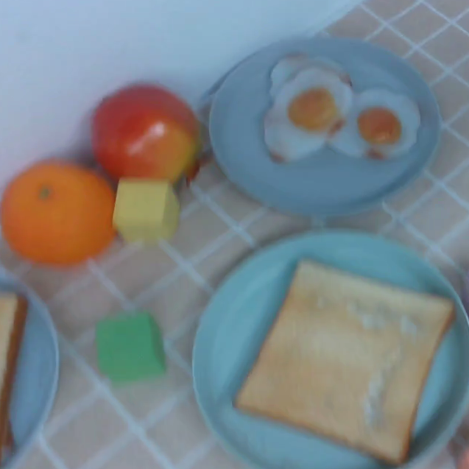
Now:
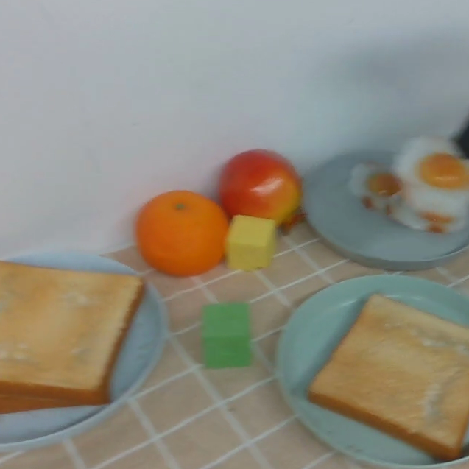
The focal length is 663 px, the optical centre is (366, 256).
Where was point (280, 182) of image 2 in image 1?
[165, 130]
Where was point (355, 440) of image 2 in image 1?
[291, 455]
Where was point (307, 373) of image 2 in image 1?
[233, 375]
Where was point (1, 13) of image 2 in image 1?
out of view
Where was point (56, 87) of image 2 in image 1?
out of view
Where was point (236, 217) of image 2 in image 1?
[121, 183]
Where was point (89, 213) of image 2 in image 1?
out of view
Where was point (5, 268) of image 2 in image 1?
out of view
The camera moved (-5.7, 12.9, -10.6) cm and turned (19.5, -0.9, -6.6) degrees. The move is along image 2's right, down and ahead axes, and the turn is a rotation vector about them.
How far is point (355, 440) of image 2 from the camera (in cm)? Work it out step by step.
In image 1: (291, 455)
Lens distortion: small
With the camera's turn undone = (291, 455) rotated by (-19.5, 0.9, 6.6) degrees = (248, 728)
Shift in y = 728 - 440 = 288 px
Pixels from centre = 728 - 256 = 472 px
Depth = (focal length · move down - pixels from centre · move ahead) / shift = (663 · 12.9 - 472 · (-10.6)) / 288 = (8552.7 - (-5003.2)) / 288 = 13555.9 / 288 = 47.1 cm
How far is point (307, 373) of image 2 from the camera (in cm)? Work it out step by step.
In image 1: (233, 375)
Lens distortion: small
With the camera's turn undone = (233, 375) rotated by (-19.5, 0.9, 6.6) degrees = (199, 614)
Shift in y = 614 - 373 = 241 px
Pixels from centre = 614 - 256 = 358 px
Depth = (focal length · move down - pixels from centre · move ahead) / shift = (663 · 12.9 - 358 · (-10.6)) / 241 = (8552.7 - (-3794.8)) / 241 = 12347.5 / 241 = 51.2 cm
